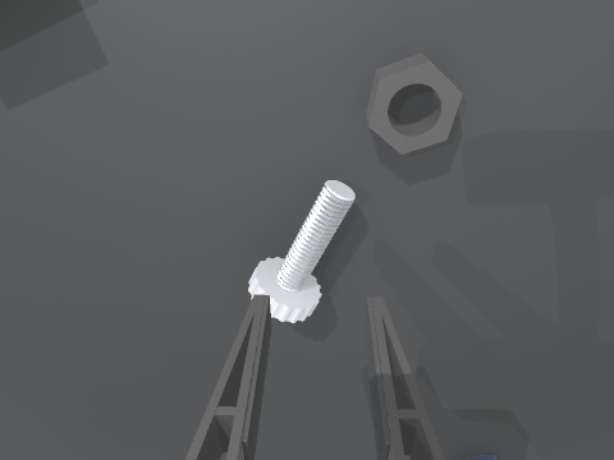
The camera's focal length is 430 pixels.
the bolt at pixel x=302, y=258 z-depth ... 15.7 centimeters
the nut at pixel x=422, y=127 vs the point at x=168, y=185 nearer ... The nut at pixel x=422, y=127
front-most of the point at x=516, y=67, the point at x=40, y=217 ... The point at x=516, y=67
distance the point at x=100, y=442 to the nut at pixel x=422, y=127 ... 26.9 centimeters
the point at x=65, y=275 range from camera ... 19.5 centimeters
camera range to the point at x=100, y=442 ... 26.9 centimeters
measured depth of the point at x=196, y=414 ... 24.7 centimeters
